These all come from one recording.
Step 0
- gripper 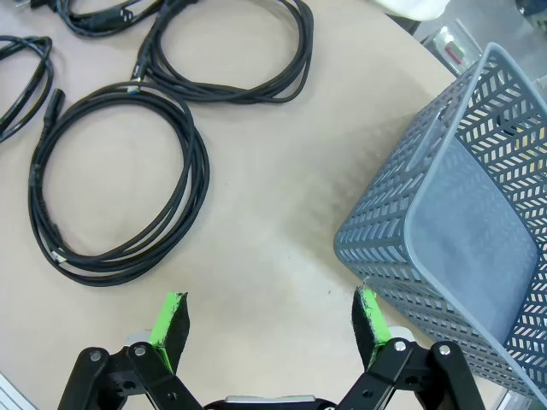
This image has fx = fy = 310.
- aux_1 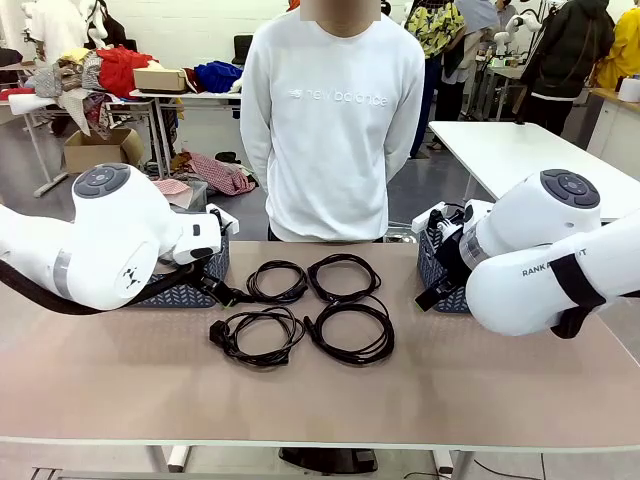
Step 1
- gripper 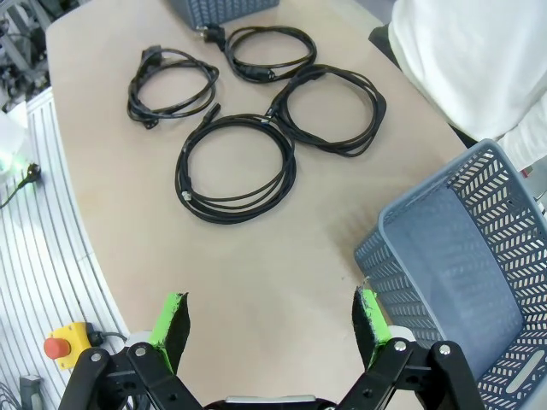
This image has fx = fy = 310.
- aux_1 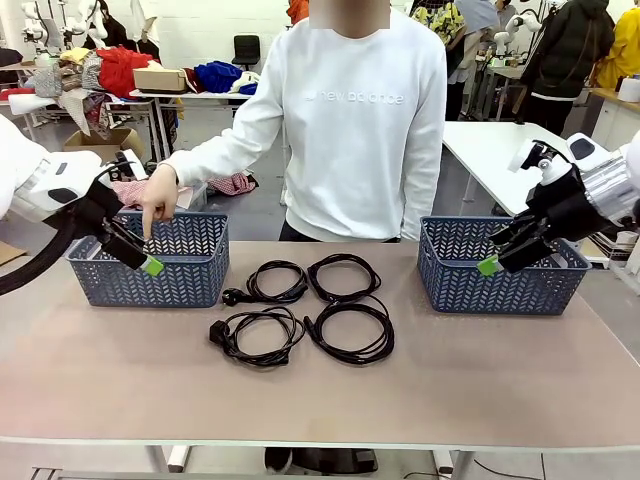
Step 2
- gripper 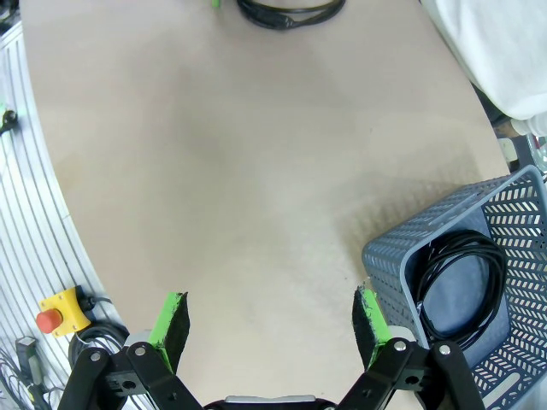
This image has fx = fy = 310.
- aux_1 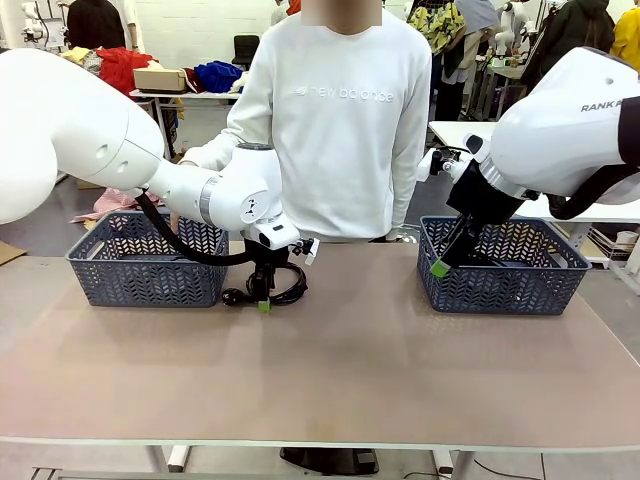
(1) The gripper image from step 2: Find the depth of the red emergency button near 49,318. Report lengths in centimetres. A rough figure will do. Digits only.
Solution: 38
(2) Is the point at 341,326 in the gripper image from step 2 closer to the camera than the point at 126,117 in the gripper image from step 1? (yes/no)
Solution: Yes.
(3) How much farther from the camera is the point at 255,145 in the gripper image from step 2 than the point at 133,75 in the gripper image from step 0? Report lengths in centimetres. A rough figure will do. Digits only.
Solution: 12
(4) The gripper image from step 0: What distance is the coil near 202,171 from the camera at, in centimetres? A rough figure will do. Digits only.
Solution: 25
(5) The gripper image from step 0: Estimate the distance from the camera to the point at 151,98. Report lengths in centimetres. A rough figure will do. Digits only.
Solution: 24
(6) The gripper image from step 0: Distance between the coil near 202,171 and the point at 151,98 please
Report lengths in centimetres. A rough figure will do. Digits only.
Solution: 8
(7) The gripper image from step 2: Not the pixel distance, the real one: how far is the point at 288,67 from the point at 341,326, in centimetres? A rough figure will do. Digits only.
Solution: 33
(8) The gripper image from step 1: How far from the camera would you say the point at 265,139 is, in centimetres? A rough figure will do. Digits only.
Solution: 45
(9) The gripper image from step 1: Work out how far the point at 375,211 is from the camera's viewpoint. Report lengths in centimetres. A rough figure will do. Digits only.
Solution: 42
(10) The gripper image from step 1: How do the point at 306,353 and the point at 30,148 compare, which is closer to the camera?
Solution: point at 306,353
